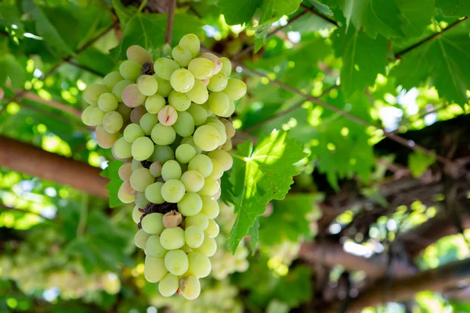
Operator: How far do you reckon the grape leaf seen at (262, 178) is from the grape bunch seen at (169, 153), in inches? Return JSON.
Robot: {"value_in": 4.0}
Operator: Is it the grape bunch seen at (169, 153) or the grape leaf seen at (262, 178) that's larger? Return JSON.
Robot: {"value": "grape bunch"}
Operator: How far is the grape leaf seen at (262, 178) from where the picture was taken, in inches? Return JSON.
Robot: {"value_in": 25.4}
